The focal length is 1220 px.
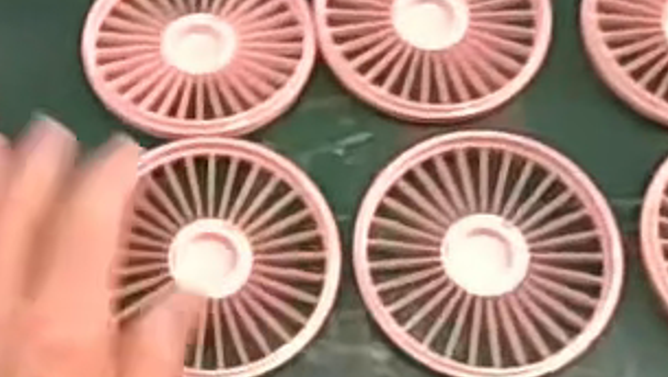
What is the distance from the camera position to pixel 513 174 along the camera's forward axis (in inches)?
17.80

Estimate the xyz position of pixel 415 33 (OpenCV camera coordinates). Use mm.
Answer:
(31, -60, 483)

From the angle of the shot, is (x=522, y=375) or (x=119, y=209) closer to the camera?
(x=119, y=209)

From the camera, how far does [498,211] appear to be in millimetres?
447

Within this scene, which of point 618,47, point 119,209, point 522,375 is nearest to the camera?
point 119,209

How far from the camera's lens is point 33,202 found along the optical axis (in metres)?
0.38

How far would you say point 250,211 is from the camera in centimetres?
44.2

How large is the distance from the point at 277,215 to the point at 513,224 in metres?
0.08

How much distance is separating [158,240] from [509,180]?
0.13 m

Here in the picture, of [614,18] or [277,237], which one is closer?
[277,237]

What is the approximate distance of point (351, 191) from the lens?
0.45m

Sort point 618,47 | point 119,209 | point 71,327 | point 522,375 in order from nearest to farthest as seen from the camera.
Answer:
point 71,327 < point 119,209 < point 522,375 < point 618,47

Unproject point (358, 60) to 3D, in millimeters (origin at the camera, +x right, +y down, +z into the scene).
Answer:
(9, -49, 473)

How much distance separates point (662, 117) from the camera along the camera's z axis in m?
0.47

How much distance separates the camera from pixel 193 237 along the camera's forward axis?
43.5 cm

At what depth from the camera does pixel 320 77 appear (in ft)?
1.58

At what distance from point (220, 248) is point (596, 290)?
0.428ft

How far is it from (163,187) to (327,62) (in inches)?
3.19

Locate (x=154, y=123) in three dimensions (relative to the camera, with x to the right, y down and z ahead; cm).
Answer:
(-6.7, -2.4, 45.4)

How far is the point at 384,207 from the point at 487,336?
0.06 m

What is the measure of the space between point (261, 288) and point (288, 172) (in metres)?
0.05

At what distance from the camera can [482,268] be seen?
0.44m

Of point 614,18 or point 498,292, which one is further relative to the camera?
point 614,18
